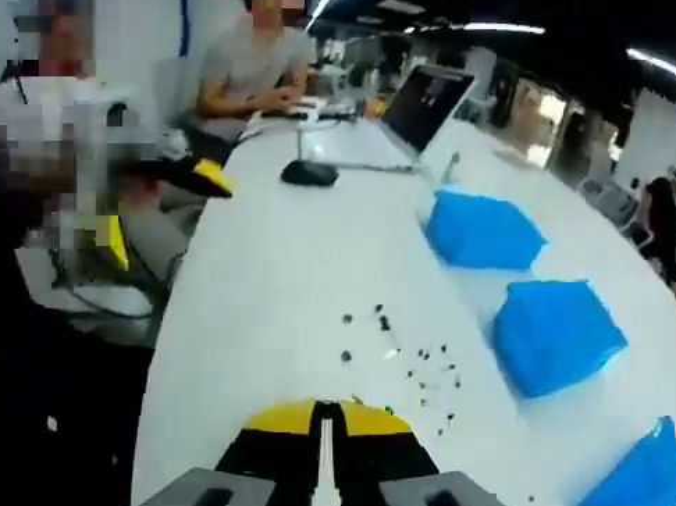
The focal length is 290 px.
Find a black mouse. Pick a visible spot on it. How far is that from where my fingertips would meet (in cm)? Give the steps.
Where the fingertips would meet: pixel (350, 381), depth ≈ 12.8 cm
Black mouse: pixel (301, 173), depth ≈ 48.2 cm
Forward = object depth - fingertip depth = 48.2 - 12.8 = 35.4 cm
Right of the fingertips ≈ -5.3 cm
Down from the fingertips ≈ -20.6 cm
Total distance = √(forward² + right² + down²) = √(35.4² + (-5.3)² + (-20.6)²) = 41.3 cm
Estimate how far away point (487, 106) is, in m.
3.586
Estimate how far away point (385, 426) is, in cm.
8.8
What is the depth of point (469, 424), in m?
0.197
